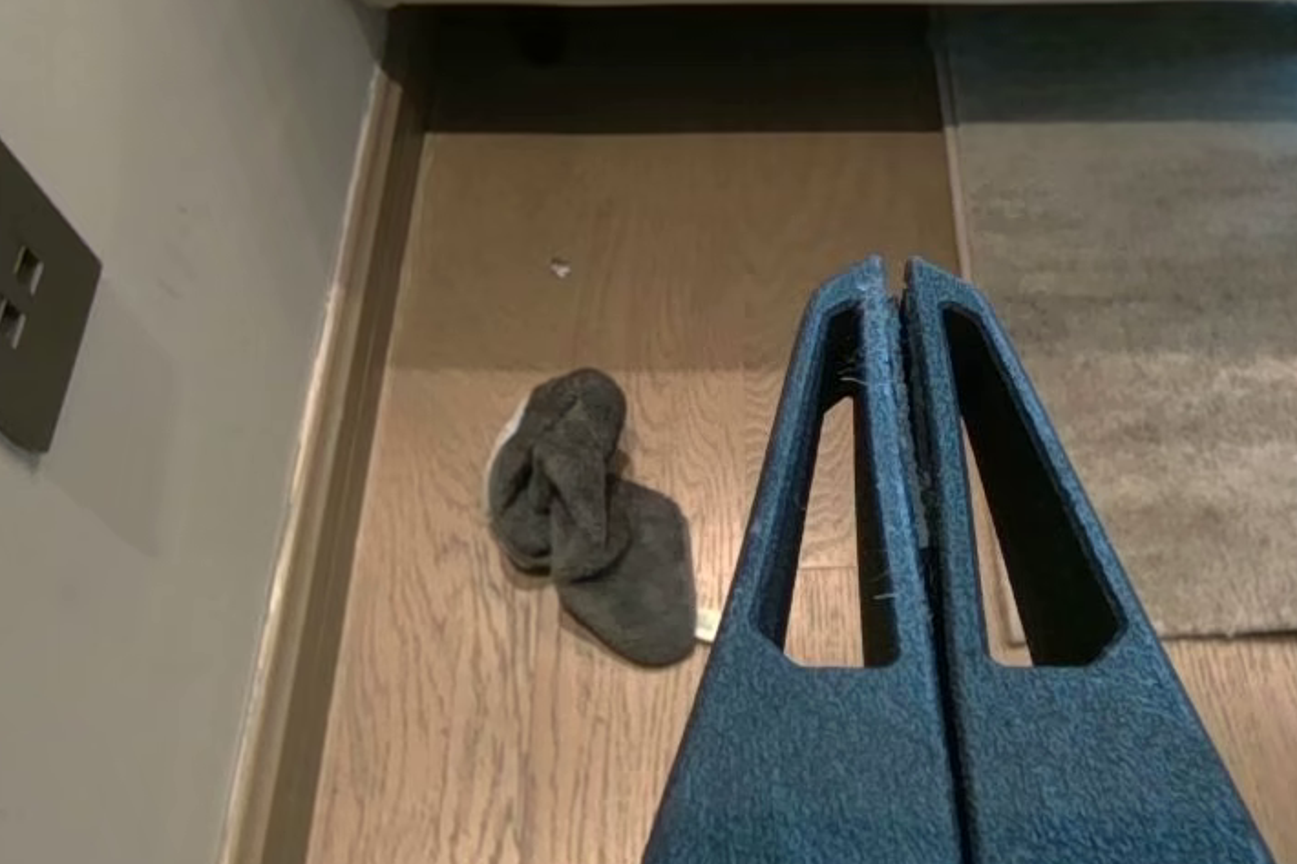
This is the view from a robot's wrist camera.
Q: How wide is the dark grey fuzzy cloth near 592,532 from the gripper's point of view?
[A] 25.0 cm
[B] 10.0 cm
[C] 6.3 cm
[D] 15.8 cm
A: B
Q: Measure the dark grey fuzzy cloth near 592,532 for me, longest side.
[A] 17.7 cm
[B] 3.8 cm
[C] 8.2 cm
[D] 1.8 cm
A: A
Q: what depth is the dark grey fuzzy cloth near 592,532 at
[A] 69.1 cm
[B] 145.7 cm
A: A
